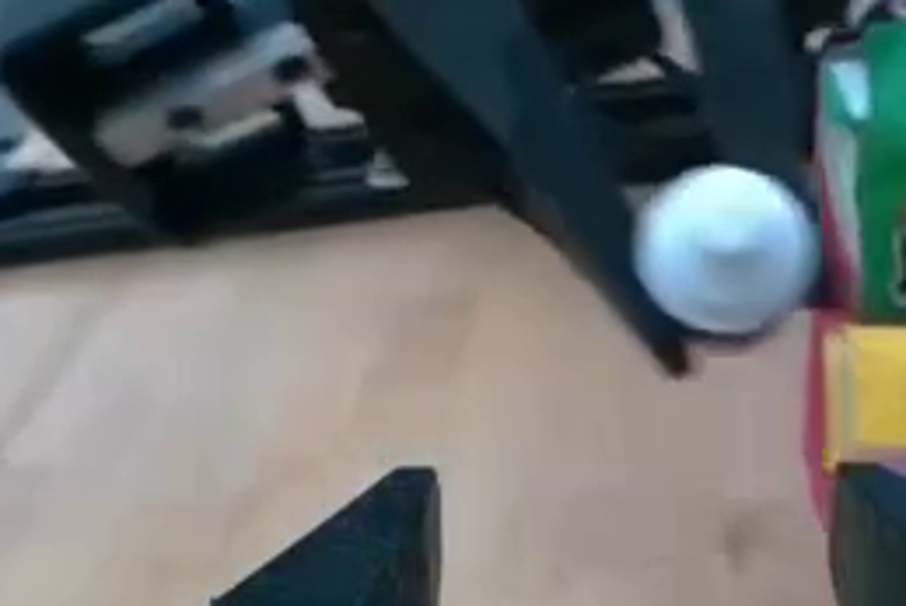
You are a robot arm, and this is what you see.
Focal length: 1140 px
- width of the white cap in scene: 20 millimetres
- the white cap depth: 122 millimetres
